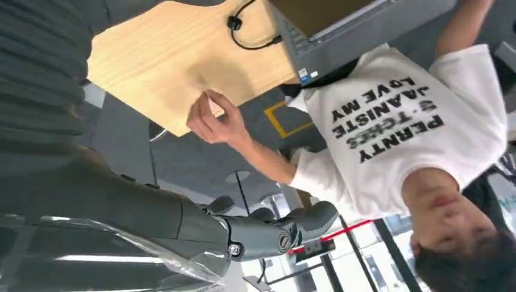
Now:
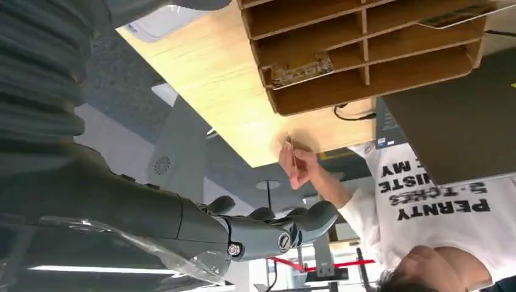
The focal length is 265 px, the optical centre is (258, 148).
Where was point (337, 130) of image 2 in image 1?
[248, 69]
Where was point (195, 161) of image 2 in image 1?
[136, 160]
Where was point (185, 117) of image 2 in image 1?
[117, 118]
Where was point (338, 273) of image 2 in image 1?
[325, 246]
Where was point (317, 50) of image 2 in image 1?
out of view
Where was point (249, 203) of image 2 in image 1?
hidden
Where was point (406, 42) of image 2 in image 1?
out of view
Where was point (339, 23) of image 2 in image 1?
out of view
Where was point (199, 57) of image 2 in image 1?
out of view
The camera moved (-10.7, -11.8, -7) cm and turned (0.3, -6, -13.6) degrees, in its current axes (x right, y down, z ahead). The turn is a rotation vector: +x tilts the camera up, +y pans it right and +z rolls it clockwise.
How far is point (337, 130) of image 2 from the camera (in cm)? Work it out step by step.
Match in image 1: (248, 69)
Lens distortion: small
With the camera's turn undone = (248, 69) rotated by (-0.3, 6, 13.6) degrees = (294, 73)
Shift in y = 73 - 130 = -57 px
Pixels from centre = 73 - 148 = -75 px
Depth = (focal length * move down - pixels from centre * move ahead) / shift = (265 * (-11.8) - (-75) * (-7)) / (-57) = (-3127 - 525) / (-57) = -3652 / (-57) = 64.1 cm
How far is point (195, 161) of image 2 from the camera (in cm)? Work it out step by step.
Match in image 1: (136, 160)
Lens distortion: small
With the camera's turn undone = (136, 160) rotated by (-0.3, 6, 13.6) degrees = (168, 136)
Shift in x = 168 - 195 = -27 px
Pixels from centre = 168 - 258 = -90 px
Depth = (focal length * move right - pixels from centre * move ahead) / shift = (265 * (-10.7) - (-90) * (-7)) / (-27) = (-2835.5 - 630) / (-27) = -3465.5 / (-27) = 128.4 cm
